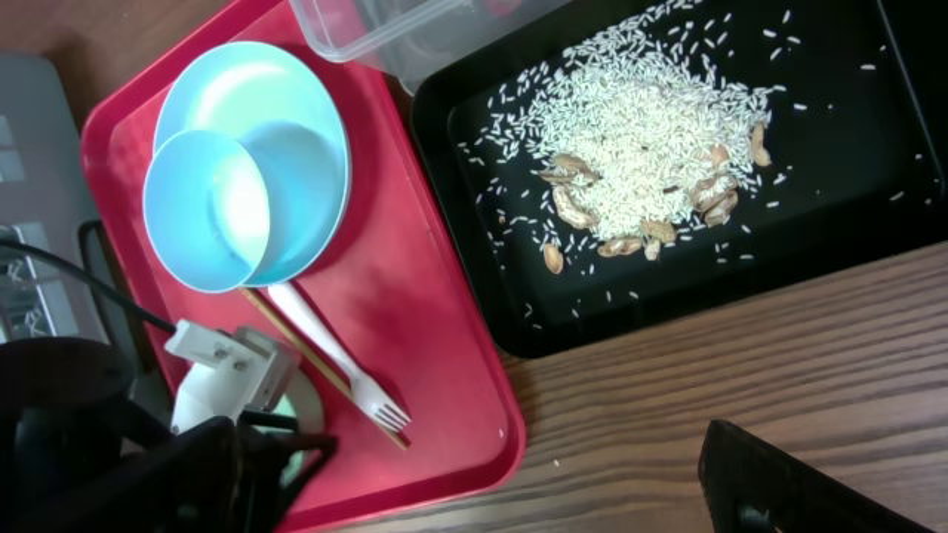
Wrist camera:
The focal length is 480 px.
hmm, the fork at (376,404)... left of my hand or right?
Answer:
Left
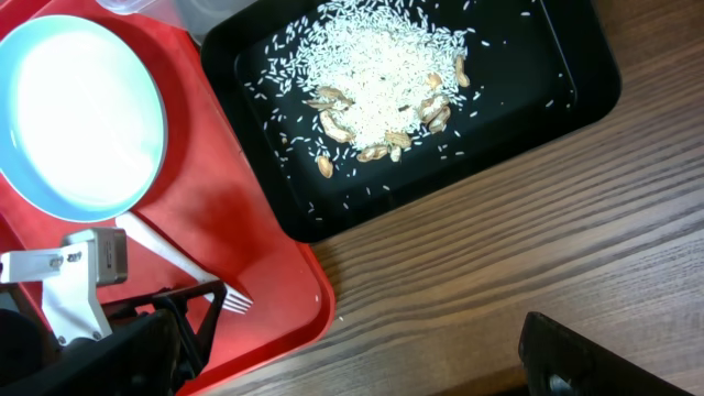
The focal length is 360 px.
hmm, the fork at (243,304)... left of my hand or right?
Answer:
Left
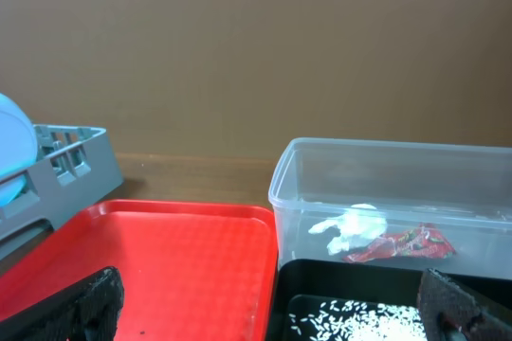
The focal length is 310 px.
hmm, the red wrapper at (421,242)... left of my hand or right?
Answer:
Right
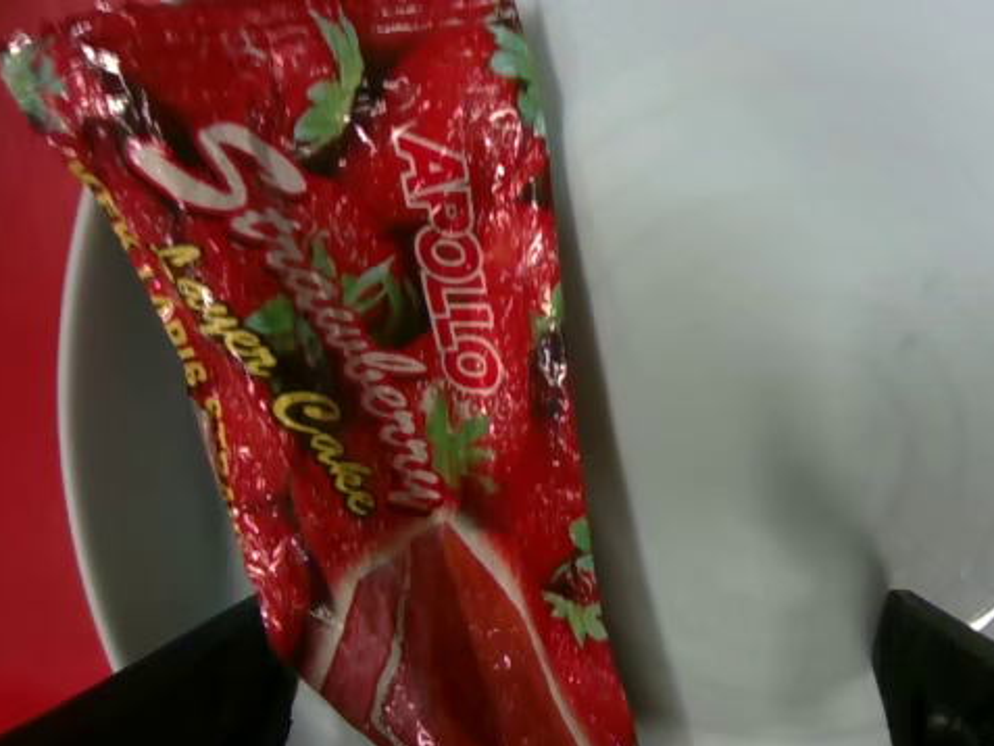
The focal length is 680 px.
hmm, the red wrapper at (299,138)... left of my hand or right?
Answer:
Left
